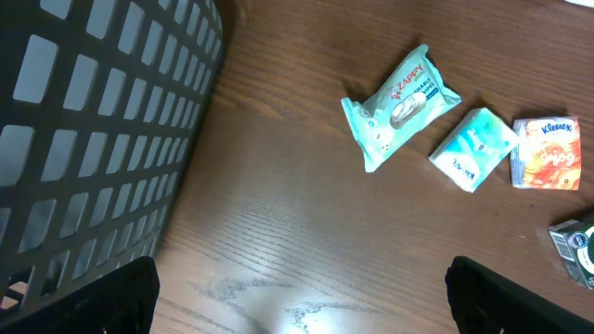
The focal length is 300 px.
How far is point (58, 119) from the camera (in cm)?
13.6
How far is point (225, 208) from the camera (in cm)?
35.4
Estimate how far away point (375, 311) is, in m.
0.345
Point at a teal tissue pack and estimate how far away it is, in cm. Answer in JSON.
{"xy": [413, 98], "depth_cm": 29.6}
